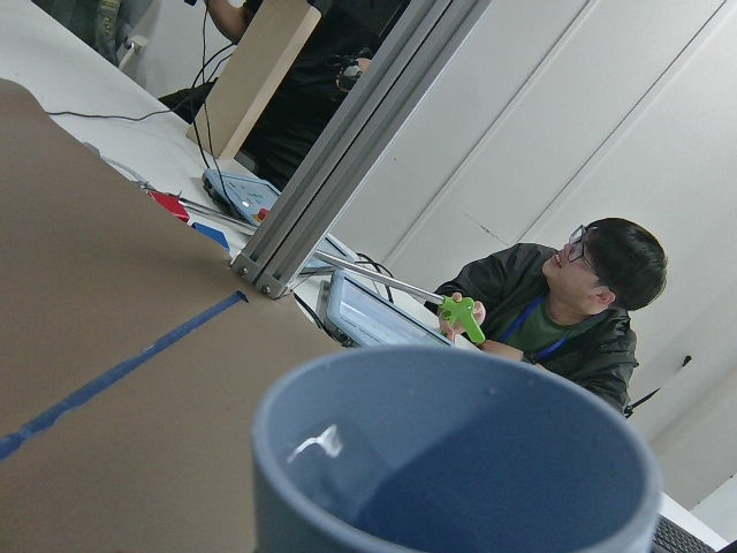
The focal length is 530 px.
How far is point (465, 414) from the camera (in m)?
0.17
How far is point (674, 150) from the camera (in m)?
2.25
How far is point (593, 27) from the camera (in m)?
2.20
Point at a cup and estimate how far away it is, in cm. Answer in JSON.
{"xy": [462, 484], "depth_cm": 17.4}
